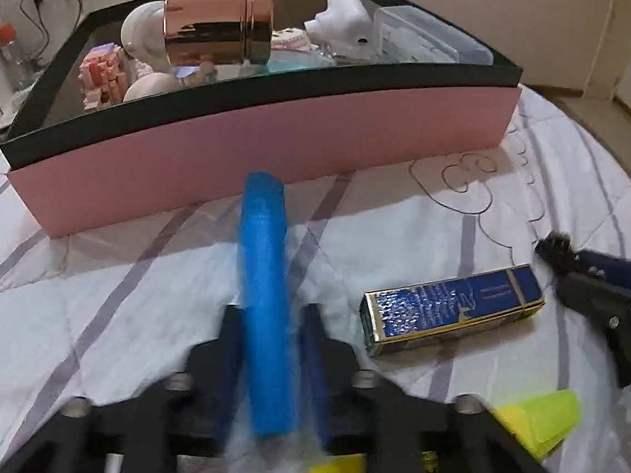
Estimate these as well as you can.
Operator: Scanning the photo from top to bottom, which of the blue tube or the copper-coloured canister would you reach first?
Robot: The copper-coloured canister
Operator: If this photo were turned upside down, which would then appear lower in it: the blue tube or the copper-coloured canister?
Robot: The copper-coloured canister
